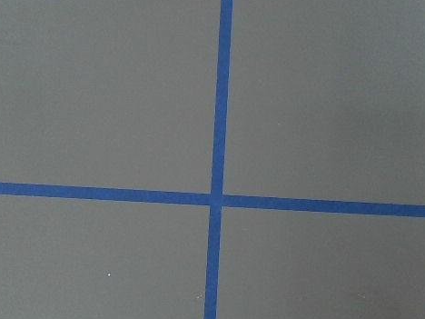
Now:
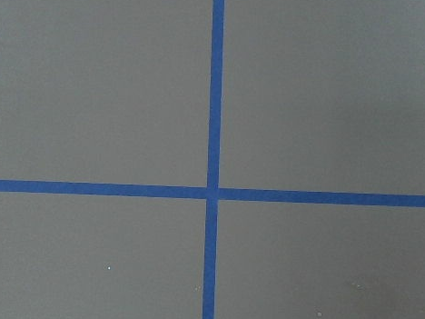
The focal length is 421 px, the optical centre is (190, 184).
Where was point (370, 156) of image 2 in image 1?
[379, 164]
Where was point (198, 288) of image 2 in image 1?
[200, 296]
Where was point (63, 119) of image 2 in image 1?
[63, 120]
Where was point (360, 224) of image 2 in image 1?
[368, 234]
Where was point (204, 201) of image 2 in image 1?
[208, 208]
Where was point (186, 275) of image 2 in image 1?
[188, 283]
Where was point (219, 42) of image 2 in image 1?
[226, 42]
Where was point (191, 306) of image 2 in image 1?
[192, 315]
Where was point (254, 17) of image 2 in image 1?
[263, 17]
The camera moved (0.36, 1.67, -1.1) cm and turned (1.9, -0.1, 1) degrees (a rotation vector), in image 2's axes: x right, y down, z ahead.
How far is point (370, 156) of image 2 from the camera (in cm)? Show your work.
Same point in image 1: (379, 164)
Lens distortion: small
With the camera's turn undone = (379, 164) rotated by (-1.9, 0.1, -1) degrees = (379, 175)
Parallax in y = 175 - 156 = 19 px
Pixels from centre = 175 - 184 = -9 px
Depth = (focal length × move down - pixels from centre × move ahead) / parallax = (421 × 1.67 - (-9) × (-1.1)) / 19 = (703.07 - 9.9) / 19 = 693.17 / 19 = 36.5 cm
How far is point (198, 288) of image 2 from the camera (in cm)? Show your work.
Same point in image 1: (200, 296)
Lens distortion: small
With the camera's turn undone = (200, 296) rotated by (-1.9, 0.1, -1) degrees = (203, 311)
Parallax in y = 311 - 288 = 23 px
Pixels from centre = 311 - 184 = 127 px
Depth = (focal length × move down - pixels from centre × move ahead) / parallax = (421 × 1.67 - 127 × (-1.1)) / 23 = (703.07 - (-139.7)) / 23 = 842.77 / 23 = 36.6 cm
